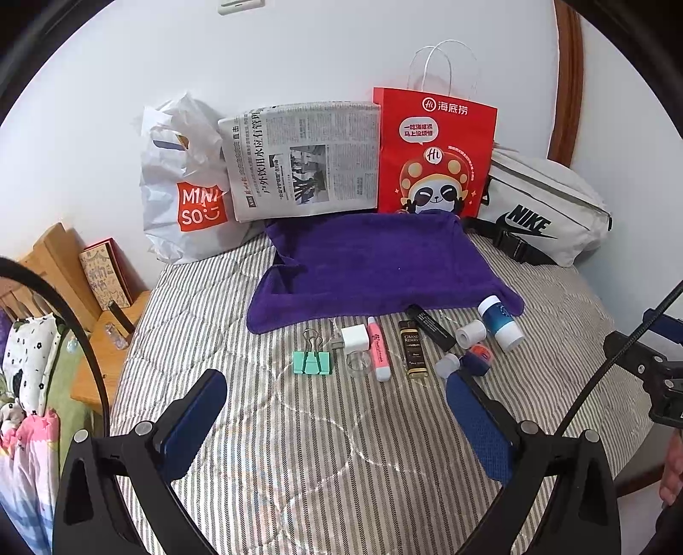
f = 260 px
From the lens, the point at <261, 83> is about 14.2 inches away.
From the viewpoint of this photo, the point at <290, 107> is 13.5 inches away.
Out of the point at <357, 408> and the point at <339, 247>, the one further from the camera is the point at <339, 247>.
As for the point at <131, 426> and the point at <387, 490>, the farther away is the point at <131, 426>.
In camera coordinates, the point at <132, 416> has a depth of 9.2 inches.
